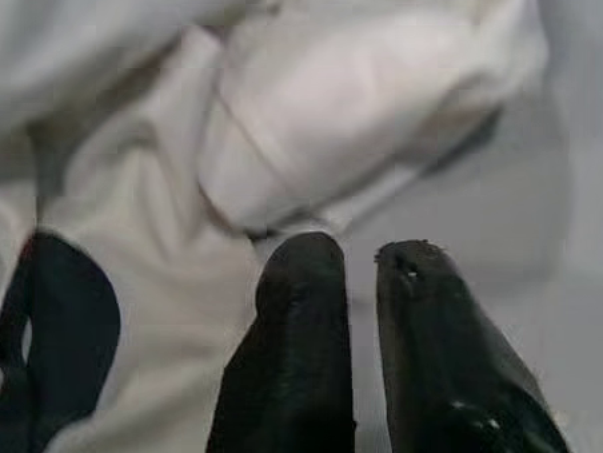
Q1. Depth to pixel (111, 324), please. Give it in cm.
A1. 14.0

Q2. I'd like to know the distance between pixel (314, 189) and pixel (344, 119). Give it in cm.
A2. 1.9

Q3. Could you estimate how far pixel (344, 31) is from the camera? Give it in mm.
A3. 152

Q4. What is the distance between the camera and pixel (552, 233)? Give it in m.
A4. 0.145

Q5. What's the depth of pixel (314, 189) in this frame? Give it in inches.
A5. 5.5

